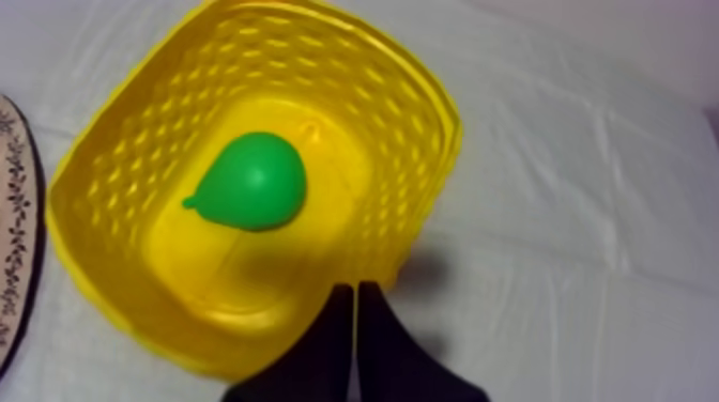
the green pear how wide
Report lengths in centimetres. 6.6 cm
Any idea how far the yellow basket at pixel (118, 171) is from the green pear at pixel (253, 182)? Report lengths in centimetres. 8.7 cm
